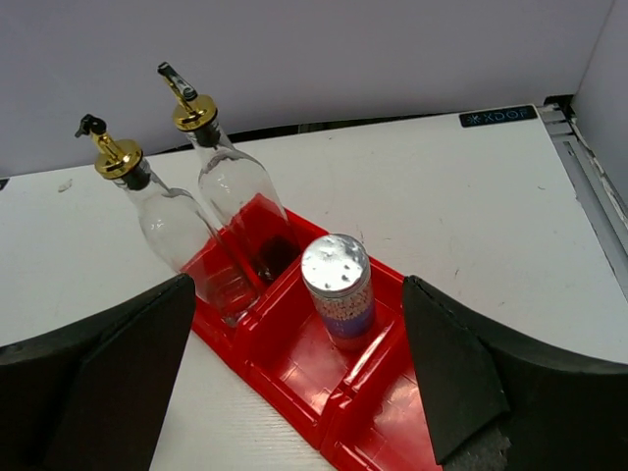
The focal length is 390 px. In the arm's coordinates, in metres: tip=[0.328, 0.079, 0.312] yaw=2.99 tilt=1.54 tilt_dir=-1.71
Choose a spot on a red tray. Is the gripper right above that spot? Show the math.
Red tray: at (351, 404)
Going straight down, the gripper lands at: (372, 433)
Gap right in the image: about -0.011 m
Gap up in the image: about 0.011 m
Image right, in the arm's axes = (cos(yaw), sin(yaw)) = (cos(2.99), sin(2.99)) = (-0.989, 0.151)
Image up, in the arm's axes = (-sin(yaw), cos(yaw)) = (-0.151, -0.989)
Move = gap right * image right + gap up * image up = -0.011 * (-0.989, 0.151) + 0.011 * (-0.151, -0.989) = (0.009, -0.013) m
Target = tip + move = (0.328, 0.079) + (0.009, -0.013) = (0.337, 0.066) m
Length of the move = sqrt(0.009^2 + (-0.013)^2) = 0.016 m
Lined up (within 0.02 m)? 0.016 < 0.02, so yes
